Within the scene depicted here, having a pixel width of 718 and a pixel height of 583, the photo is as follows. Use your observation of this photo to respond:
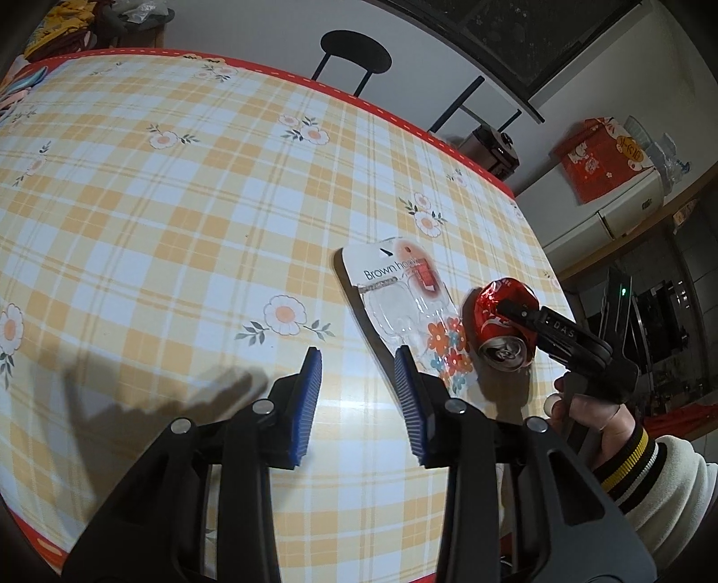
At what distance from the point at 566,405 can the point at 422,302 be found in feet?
0.606

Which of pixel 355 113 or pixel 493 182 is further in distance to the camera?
pixel 493 182

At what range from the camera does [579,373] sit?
19.4 centimetres

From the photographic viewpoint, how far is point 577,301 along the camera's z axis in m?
2.553

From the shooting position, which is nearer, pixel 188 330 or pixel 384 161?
pixel 188 330

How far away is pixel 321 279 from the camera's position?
0.219m

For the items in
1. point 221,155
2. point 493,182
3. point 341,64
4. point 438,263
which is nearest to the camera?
point 221,155

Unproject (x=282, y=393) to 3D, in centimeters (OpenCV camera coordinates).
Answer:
(-2.7, 3.7, 8.8)

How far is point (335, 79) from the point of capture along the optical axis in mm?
968

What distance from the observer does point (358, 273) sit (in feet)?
0.762

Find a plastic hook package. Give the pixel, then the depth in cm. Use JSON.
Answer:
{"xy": [395, 292], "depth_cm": 23.9}

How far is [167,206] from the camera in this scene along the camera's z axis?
17.6 centimetres

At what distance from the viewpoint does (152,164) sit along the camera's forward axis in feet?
0.592

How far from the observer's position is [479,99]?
3.544 feet

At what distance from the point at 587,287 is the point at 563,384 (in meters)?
3.317

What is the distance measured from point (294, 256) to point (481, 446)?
191mm

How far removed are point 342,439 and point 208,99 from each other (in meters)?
0.386

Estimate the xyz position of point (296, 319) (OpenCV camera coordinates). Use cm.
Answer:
(-4.5, 2.3, 19.5)
